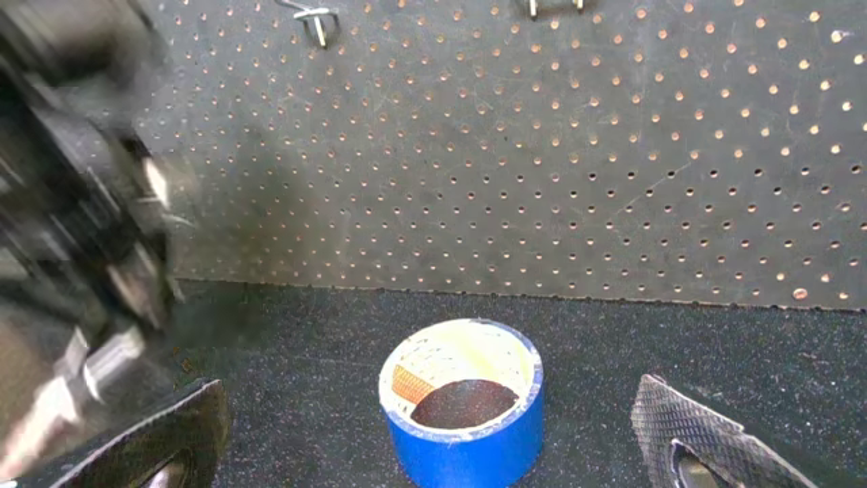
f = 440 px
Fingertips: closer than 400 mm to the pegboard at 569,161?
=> Yes.
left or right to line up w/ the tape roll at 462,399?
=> Right.
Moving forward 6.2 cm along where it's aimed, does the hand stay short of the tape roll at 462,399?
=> Yes.
